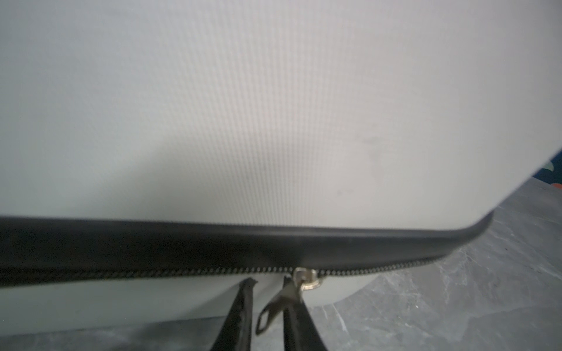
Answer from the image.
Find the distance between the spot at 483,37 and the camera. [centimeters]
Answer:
around 4 centimeters
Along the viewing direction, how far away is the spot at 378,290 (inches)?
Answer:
around 7 inches
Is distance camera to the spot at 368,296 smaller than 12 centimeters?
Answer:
no
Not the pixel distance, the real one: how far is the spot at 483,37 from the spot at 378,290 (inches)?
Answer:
around 7 inches
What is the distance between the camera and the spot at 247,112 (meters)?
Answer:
around 0.05 meters
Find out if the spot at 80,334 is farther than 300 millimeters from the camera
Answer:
no
